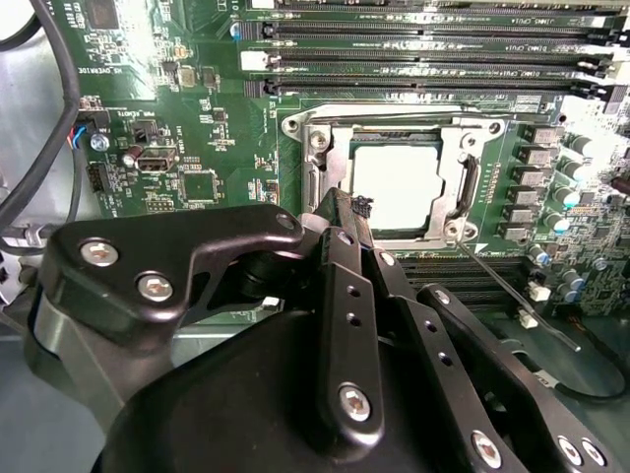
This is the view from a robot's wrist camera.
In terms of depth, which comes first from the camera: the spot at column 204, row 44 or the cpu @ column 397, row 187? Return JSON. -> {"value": "spot at column 204, row 44"}
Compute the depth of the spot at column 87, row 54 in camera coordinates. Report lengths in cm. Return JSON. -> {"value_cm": 15.9}
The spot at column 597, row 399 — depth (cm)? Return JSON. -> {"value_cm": 19.2}
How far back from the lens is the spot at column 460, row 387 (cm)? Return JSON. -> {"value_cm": 7.8}
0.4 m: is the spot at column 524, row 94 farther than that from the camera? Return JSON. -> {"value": false}
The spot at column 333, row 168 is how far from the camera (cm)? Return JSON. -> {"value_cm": 18.0}
